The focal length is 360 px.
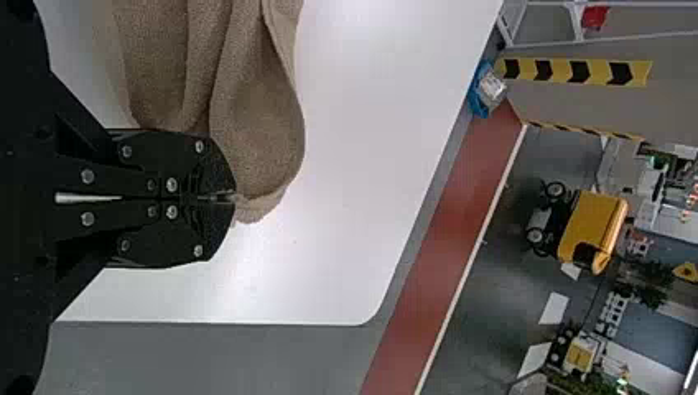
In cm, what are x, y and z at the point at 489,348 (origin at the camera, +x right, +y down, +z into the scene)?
(156.0, 175.4, 409.3)

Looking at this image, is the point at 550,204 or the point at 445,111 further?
the point at 550,204

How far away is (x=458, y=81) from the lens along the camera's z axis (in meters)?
0.549

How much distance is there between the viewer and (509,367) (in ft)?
16.868

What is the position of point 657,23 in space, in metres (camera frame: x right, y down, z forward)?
(1.510, -0.858, 1.769)

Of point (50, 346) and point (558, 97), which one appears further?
point (558, 97)

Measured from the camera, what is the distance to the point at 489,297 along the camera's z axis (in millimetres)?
3538

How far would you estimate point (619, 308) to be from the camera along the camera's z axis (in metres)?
12.249

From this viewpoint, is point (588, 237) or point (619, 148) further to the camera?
point (619, 148)

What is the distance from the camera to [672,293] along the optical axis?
11460 mm

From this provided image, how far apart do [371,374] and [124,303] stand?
224.9 centimetres

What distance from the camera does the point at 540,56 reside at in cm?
208.9

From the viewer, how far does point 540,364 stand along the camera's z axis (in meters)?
7.120

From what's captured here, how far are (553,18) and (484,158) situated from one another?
0.944 meters

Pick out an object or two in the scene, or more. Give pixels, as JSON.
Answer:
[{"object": "towel", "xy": [254, 124]}]

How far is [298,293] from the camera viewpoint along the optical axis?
0.430 meters

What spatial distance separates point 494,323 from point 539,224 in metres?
1.244

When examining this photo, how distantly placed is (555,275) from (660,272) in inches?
341.90
